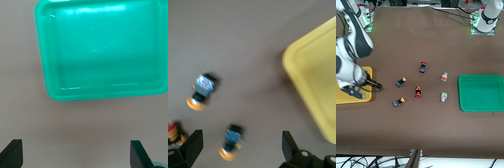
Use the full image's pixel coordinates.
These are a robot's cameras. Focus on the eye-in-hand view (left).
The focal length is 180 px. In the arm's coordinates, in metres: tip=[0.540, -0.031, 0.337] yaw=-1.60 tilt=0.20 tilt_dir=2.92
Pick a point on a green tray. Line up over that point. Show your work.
Green tray: pixel (105, 44)
Where the gripper would land: (89, 61)
Gap right in the picture ≈ 0.043 m
Gap up in the picture ≈ 0.045 m
Picture right, in the arm's axes = (cos(yaw), sin(yaw)) = (cos(-1.60), sin(-1.60)) = (-0.029, -1.000)
Picture up, in the arm's axes = (-sin(yaw), cos(yaw)) = (1.000, -0.029)
Move = gap right * picture right + gap up * picture up = 0.043 * (-0.029, -1.000) + 0.045 * (1.000, -0.029) = (0.044, -0.044) m
New position = tip + move = (0.540, -0.031) + (0.044, -0.044) = (0.584, -0.075) m
Length of the move = sqrt(0.044^2 + (-0.044)^2) = 0.062 m
Lined up before the move (within 0.02 m)? 0.062 >= 0.02, so no
